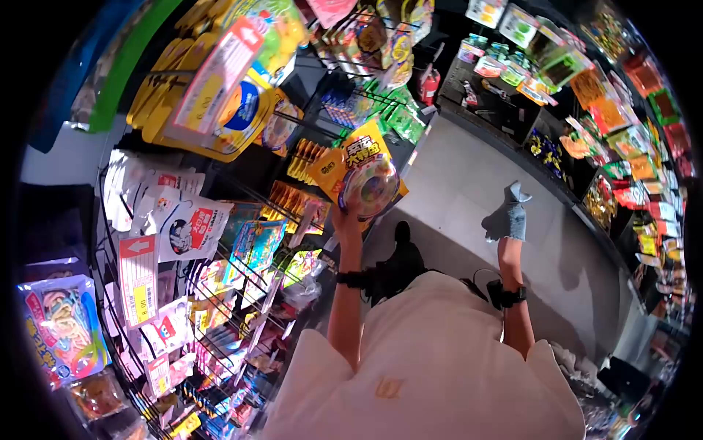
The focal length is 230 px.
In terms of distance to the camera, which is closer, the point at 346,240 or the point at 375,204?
the point at 346,240

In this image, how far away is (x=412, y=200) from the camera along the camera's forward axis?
4.531ft

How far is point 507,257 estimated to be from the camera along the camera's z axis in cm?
37.7

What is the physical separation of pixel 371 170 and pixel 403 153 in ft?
2.690

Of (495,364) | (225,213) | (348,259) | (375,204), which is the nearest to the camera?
(495,364)

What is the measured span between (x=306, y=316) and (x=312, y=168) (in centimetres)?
122.6

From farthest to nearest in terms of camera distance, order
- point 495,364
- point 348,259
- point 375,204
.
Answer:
point 375,204
point 348,259
point 495,364

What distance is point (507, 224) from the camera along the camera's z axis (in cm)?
38.3

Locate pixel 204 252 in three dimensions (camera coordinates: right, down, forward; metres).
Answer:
(-0.261, 0.028, 0.315)

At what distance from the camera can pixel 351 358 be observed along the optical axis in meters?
0.418

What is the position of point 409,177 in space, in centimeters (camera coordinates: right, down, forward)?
(30.7, -35.5, 132.7)

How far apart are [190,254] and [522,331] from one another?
2.059 ft

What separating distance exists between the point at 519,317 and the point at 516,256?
0.415 ft

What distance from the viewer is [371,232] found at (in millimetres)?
1324

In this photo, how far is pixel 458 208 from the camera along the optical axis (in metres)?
1.407

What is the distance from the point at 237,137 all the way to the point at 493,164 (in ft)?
4.796

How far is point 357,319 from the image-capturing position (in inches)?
18.70

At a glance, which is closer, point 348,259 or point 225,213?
point 225,213

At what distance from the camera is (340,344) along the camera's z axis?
421 mm

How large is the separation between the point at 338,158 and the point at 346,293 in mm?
288

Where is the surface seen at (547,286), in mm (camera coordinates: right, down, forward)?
(1588, 423, 1363)

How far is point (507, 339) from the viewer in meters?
0.376

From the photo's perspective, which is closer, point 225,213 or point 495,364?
point 495,364
